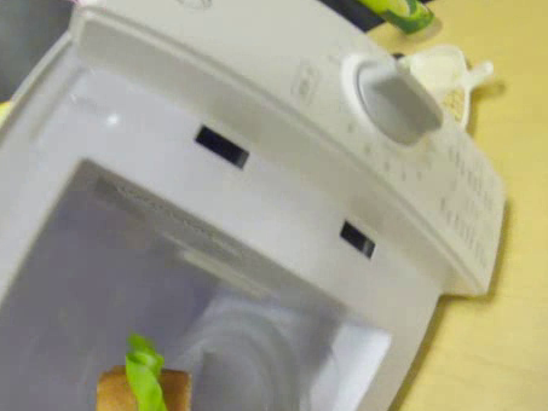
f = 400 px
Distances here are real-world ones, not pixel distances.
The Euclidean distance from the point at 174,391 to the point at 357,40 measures 19 cm.
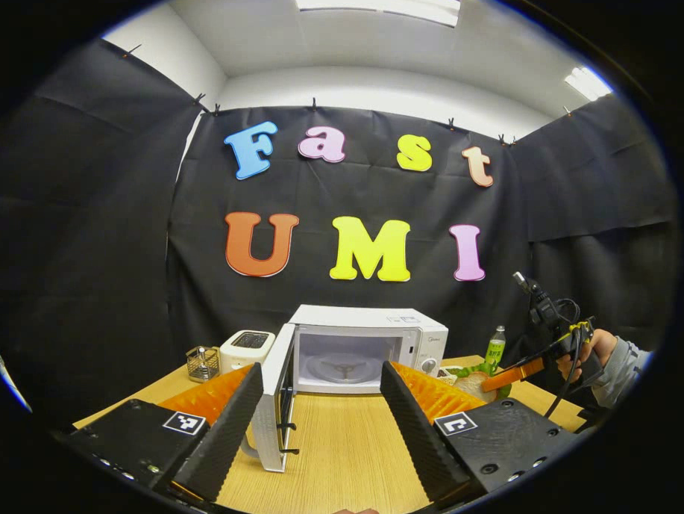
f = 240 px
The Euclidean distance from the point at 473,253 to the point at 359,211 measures 55 cm.
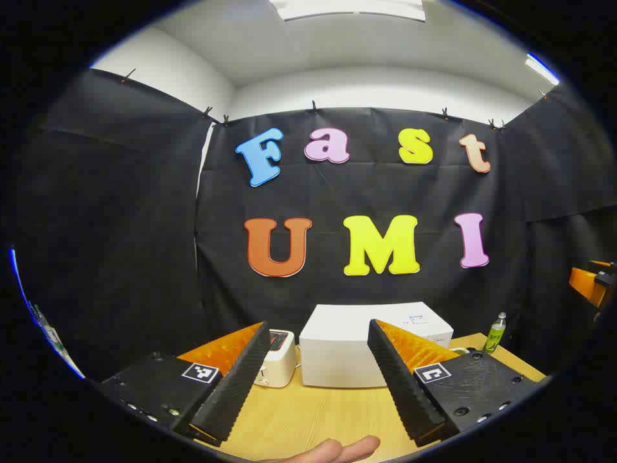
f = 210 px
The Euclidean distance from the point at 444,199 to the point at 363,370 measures 83 cm.
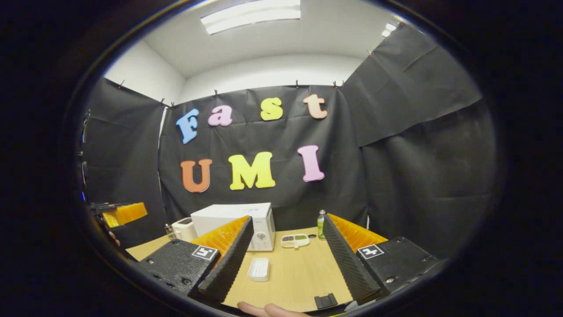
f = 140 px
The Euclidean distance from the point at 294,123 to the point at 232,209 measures 86 cm.
